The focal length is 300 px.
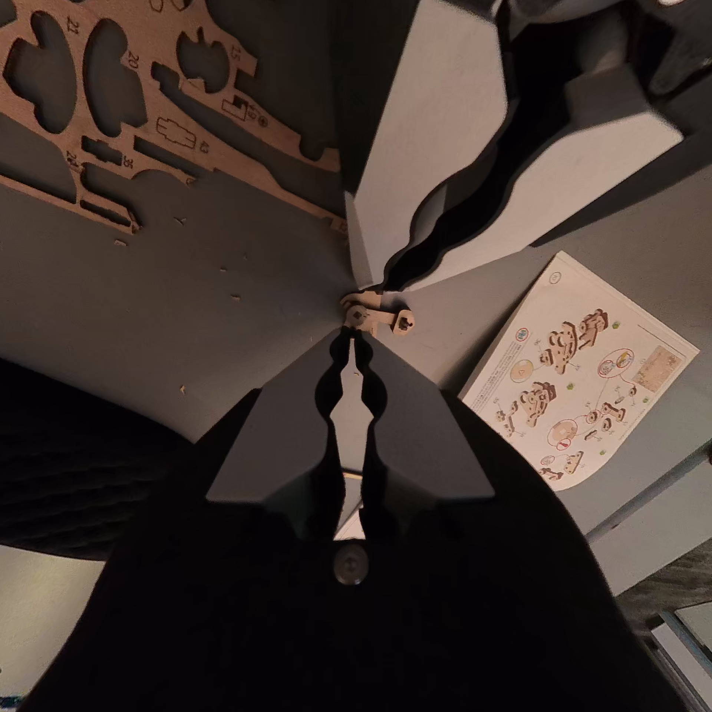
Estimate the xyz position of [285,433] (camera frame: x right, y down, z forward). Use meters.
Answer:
(-0.019, 0.021, 0.079)

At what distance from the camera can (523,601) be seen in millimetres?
46

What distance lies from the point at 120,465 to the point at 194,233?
13.2cm

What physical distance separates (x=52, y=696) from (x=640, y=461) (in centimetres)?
35.6

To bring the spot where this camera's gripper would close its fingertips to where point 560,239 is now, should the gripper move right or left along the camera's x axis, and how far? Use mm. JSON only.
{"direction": "right", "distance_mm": 104}

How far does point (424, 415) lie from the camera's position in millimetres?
85

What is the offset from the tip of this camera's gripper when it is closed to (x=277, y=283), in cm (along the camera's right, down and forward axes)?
(-3.6, -2.2, -0.9)

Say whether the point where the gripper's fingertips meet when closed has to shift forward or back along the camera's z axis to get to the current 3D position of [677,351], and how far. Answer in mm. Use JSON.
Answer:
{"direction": "forward", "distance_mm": 41}

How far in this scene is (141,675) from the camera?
0.039 m

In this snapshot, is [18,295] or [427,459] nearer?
[427,459]

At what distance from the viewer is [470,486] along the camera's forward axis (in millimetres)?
66

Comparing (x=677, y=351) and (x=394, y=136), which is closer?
(x=394, y=136)

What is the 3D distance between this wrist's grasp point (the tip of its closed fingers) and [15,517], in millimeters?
224

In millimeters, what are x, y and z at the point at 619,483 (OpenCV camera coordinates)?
(235, 113, 267)

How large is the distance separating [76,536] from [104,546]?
18mm

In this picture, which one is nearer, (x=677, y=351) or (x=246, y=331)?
(x=246, y=331)

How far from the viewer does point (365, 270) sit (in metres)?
0.118

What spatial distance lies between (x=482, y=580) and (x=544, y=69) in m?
0.110

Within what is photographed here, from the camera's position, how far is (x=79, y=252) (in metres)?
0.128

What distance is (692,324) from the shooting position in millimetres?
186

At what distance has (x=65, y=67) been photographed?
0.100 meters

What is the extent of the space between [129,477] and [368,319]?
0.530ft

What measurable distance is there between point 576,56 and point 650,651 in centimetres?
494.6

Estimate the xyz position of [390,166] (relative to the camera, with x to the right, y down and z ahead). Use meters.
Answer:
(0.008, -0.046, 0.073)

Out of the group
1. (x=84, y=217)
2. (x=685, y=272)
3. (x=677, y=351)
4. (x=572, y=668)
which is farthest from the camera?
(x=677, y=351)

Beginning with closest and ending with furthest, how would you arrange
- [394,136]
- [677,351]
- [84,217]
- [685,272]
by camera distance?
1. [394,136]
2. [84,217]
3. [685,272]
4. [677,351]

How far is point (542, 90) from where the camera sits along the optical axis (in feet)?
0.232
